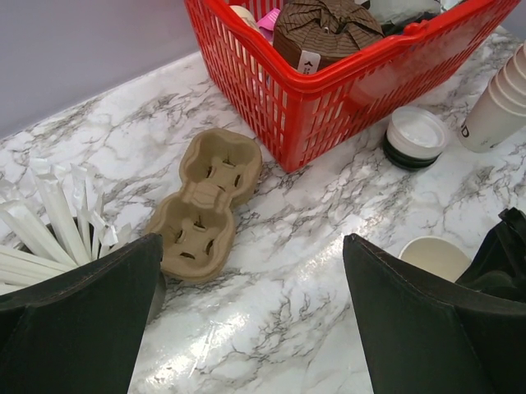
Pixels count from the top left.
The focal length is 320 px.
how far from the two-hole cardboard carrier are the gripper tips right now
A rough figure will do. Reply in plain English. Estimated at 284 millimeters.
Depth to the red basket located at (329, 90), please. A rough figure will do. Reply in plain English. Close to 311 millimeters.
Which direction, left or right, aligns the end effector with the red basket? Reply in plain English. Right, judging by the image.
